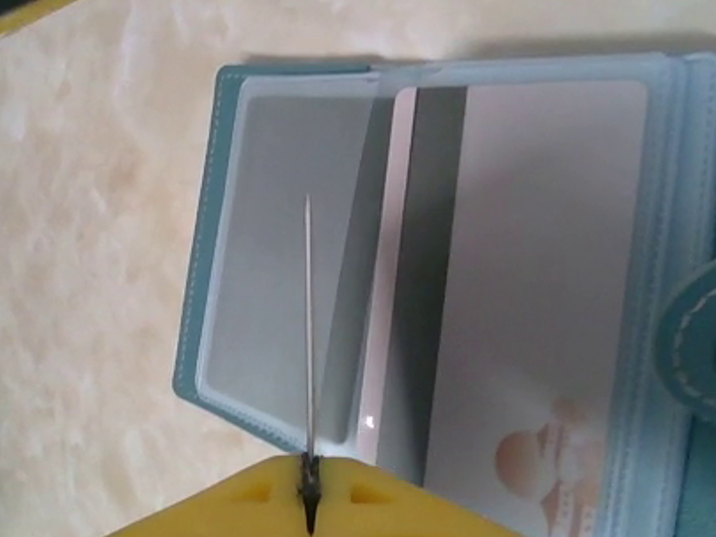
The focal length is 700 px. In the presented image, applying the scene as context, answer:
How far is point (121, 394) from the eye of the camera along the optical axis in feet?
0.826

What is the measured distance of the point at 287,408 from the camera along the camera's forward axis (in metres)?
0.188

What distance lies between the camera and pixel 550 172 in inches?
5.45

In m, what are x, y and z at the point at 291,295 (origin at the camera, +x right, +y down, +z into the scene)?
(-0.018, 0.007, 0.185)

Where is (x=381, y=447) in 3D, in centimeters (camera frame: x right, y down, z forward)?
(0.5, 4.1, 16.4)

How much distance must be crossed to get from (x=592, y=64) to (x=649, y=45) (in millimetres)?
13

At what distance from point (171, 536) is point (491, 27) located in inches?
5.16

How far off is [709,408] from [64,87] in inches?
10.83

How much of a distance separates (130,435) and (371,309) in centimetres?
12.7

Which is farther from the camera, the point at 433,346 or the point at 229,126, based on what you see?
the point at 229,126

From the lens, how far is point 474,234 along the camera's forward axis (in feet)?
0.489

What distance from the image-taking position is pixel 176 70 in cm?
23.9

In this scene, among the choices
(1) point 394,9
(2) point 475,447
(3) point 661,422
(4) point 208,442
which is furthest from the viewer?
(4) point 208,442

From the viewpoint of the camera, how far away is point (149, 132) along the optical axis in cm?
24.8

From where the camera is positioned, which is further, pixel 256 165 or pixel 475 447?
pixel 256 165

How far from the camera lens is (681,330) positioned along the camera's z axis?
0.384 feet

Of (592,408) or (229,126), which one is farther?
(229,126)

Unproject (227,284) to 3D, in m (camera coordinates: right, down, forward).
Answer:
(-0.038, 0.005, 0.204)

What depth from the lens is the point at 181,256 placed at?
232mm

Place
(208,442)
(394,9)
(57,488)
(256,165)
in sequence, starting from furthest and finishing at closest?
1. (57,488)
2. (208,442)
3. (256,165)
4. (394,9)

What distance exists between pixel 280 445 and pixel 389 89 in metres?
0.100

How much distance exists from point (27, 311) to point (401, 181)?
0.711ft

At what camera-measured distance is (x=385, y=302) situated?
0.537 ft
